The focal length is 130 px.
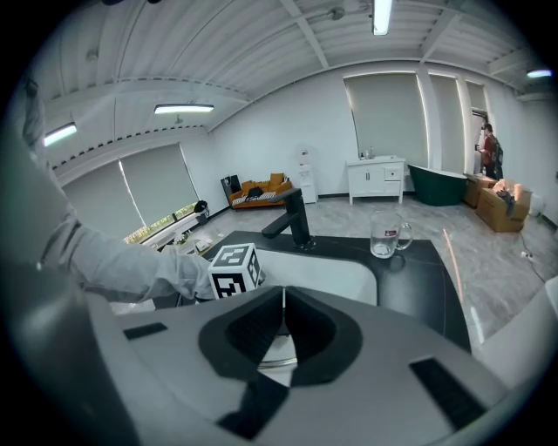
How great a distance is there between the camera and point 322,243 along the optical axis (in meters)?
0.40

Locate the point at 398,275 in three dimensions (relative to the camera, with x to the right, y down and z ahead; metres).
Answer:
(0.259, 0.124, 0.233)

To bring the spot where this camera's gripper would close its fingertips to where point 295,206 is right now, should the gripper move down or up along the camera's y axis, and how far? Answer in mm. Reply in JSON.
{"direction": "up", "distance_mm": 96}

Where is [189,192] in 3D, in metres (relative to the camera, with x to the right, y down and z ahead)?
(-2.738, -0.824, 3.237)

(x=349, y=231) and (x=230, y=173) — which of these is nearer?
(x=349, y=231)

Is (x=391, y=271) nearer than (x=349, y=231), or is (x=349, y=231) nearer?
(x=391, y=271)

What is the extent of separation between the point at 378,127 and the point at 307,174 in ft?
5.70

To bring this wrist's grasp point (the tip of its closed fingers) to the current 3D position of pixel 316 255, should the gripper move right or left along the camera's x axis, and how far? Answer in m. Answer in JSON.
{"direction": "right", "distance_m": 0.095}

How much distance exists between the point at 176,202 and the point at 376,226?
4.19 metres

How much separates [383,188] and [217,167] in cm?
445.8

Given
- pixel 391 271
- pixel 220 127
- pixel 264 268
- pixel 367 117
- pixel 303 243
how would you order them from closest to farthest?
pixel 391 271
pixel 303 243
pixel 264 268
pixel 367 117
pixel 220 127

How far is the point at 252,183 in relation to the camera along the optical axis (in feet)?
11.68

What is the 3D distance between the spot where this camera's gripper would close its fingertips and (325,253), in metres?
0.28

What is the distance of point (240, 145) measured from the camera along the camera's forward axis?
3.21 metres

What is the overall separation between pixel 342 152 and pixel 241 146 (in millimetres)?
2563

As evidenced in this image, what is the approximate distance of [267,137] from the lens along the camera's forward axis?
283.7 centimetres

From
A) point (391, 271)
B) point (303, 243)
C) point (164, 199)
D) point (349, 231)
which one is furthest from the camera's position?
point (164, 199)

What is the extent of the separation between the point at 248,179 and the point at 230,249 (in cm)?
379.6

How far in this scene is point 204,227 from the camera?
10.437 feet

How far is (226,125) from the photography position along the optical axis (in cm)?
305.2

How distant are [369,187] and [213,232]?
3.31m

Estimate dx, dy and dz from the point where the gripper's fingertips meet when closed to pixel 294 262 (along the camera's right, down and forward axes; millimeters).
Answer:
(35, 77, 300)

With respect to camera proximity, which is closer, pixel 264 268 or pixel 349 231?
pixel 264 268

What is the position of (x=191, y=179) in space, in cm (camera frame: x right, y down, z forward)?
(-269.2, -120.0, 321.0)

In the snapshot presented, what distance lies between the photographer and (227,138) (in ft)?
10.69

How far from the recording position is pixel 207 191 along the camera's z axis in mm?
3615

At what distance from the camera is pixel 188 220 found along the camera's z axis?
3189 mm
